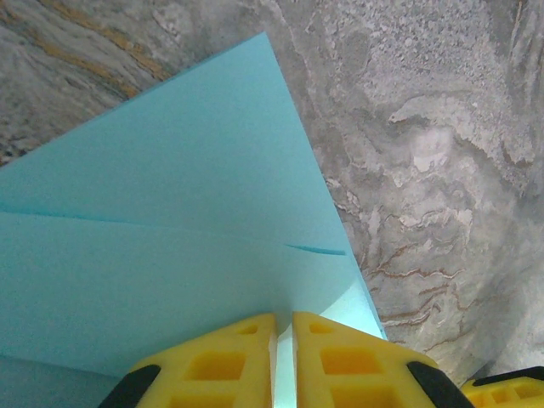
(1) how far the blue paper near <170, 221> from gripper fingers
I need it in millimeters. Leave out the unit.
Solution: 45
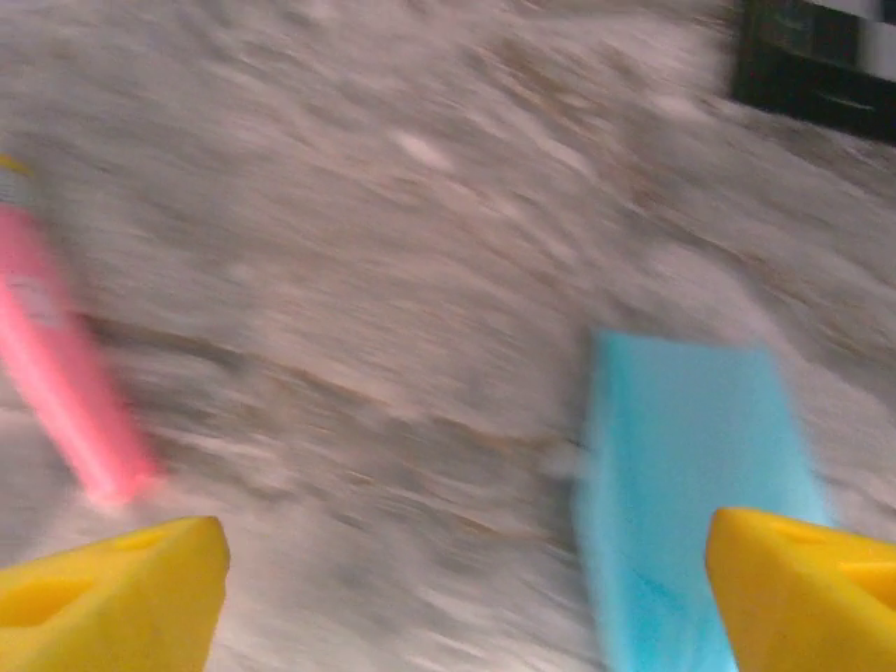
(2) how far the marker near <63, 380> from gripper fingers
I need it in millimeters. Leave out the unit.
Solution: 201
